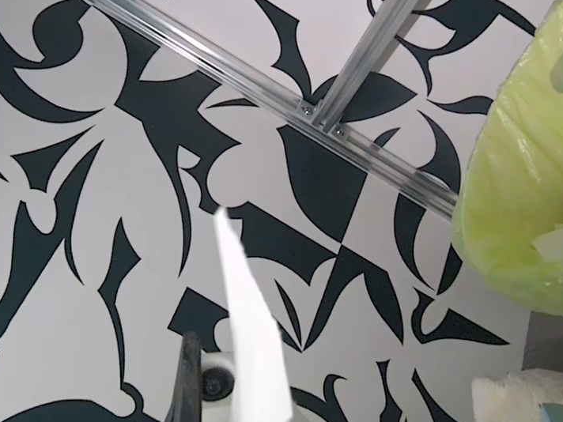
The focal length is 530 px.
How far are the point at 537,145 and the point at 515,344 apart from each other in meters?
0.475

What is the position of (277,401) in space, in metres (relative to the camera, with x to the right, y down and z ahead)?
(0.000, 0.034, 0.105)

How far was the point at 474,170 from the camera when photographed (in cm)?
42.2

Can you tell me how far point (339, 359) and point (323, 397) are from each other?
52mm

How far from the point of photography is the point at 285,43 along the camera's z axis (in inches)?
29.10

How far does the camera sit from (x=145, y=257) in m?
0.712

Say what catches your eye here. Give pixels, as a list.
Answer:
- receipt [248, 333]

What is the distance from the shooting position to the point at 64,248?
2.264 ft

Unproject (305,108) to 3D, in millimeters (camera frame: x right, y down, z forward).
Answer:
(38, -150, 818)

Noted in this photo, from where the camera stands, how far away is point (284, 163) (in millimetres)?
809

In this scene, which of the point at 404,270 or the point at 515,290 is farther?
the point at 404,270

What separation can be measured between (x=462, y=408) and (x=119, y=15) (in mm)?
740

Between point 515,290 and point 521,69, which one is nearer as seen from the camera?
point 515,290

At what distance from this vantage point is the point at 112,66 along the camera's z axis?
78.7 centimetres

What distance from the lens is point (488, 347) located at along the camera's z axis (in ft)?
2.635

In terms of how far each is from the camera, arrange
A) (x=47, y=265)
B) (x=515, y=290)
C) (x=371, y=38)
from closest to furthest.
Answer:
(x=515, y=290), (x=371, y=38), (x=47, y=265)

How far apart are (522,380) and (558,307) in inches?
12.45

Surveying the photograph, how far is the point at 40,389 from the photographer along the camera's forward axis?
636 millimetres
